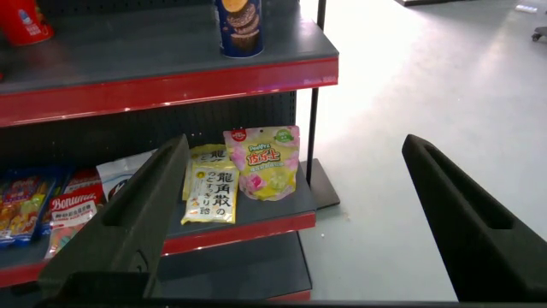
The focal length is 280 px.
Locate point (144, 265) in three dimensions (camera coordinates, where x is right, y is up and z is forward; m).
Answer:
(-0.039, -0.033, 0.085)

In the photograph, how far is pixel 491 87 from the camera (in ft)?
6.90

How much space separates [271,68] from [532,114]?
231.7 cm

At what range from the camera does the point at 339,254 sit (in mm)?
1203

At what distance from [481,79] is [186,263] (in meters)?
2.44

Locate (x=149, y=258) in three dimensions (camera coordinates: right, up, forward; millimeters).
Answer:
(-39, -32, 88)

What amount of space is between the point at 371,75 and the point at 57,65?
2.13m

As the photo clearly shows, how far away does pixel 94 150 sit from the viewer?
2.712 ft

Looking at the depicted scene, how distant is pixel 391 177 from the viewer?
4.948 feet

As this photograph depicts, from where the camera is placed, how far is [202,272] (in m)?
1.05

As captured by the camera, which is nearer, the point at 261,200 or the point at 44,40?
the point at 44,40

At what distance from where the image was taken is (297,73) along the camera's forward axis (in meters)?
0.41

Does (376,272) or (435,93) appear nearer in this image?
(376,272)

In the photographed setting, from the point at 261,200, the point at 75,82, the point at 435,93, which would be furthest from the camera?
the point at 435,93

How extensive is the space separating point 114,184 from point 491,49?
309.1 centimetres

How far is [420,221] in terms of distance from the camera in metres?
1.32

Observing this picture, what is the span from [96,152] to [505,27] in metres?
3.65

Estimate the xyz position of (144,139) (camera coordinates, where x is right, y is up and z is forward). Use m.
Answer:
(-0.381, 0.047, 0.832)

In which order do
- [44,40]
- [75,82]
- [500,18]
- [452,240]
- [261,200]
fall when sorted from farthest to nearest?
[500,18] > [261,200] > [44,40] > [75,82] > [452,240]

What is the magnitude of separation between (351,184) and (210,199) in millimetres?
939

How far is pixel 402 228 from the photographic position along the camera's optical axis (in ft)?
4.24

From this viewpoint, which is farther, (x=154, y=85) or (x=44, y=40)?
(x=44, y=40)

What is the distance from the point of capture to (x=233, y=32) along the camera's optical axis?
375 mm
